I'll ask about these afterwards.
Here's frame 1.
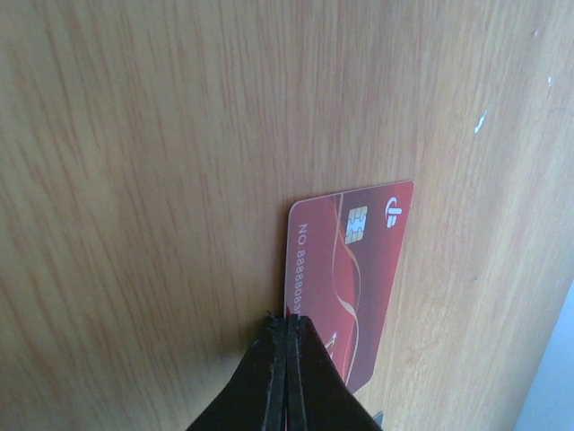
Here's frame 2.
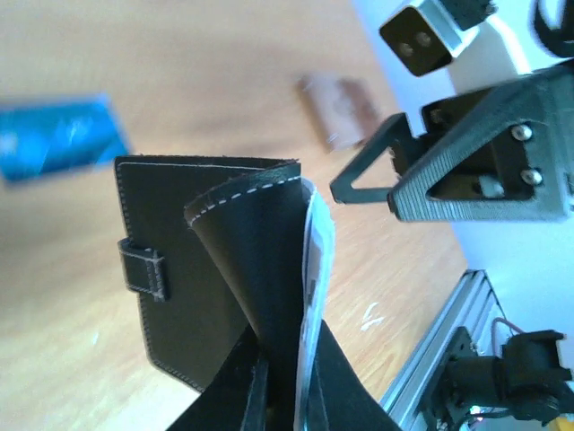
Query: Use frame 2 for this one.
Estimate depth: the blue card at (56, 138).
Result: It's 236mm away.
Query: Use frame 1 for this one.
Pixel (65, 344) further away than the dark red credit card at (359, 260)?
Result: no
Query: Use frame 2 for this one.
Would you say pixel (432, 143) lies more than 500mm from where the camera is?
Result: no
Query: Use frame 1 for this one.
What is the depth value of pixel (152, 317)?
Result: It's 71mm away.
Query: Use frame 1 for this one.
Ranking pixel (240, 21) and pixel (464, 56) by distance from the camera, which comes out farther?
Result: Pixel (464, 56) is farther.
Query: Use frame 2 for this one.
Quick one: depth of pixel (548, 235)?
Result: Pixel (548, 235) sits about 644mm away.
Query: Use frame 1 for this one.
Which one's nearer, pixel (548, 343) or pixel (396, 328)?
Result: Pixel (396, 328) is nearer.
